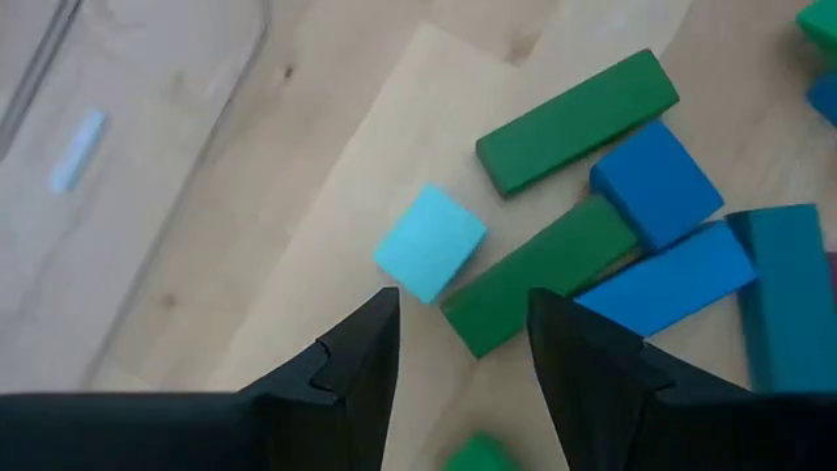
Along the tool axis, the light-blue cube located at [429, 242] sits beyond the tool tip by 5.1 centimeters.
